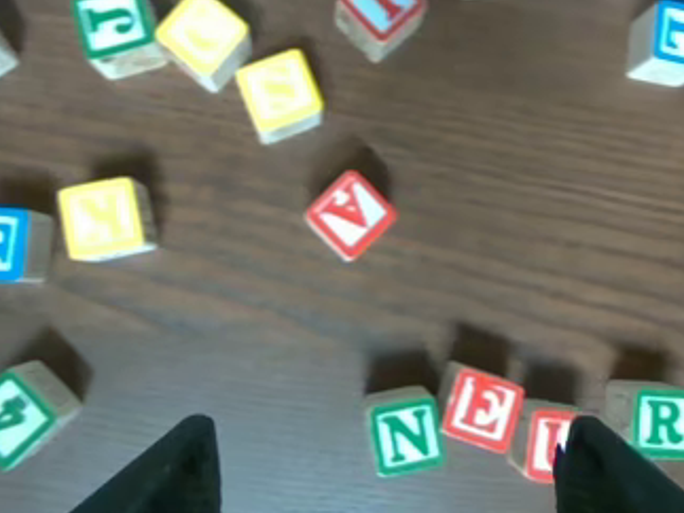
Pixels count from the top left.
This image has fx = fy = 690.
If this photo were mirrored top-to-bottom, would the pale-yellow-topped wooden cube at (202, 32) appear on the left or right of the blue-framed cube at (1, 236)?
Right.
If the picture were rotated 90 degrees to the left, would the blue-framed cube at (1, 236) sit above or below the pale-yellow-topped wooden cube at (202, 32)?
Below.
